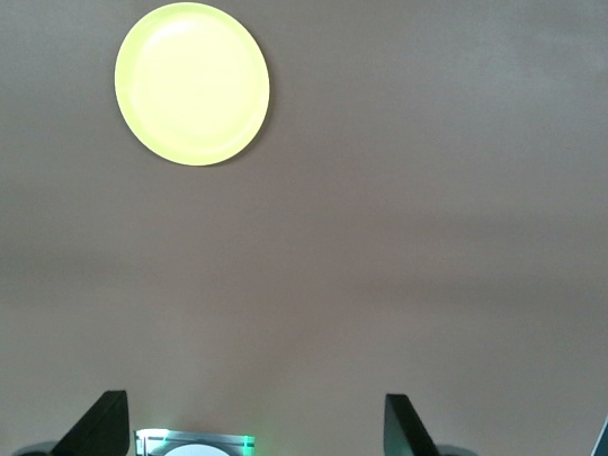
(1) Is point (118, 419) at a shallower depth than point (88, 374)? (yes/no)
Solution: yes
(2) How far into the scene is point (520, 125), counting from the camera? Write numbers in words.
Solution: fifty-seven centimetres
(3) please estimate depth for point (241, 233)
Write numbers in words.
Solution: sixty centimetres
(4) is the camera less than 91 centimetres away from point (384, 235)
(yes/no)
Solution: yes
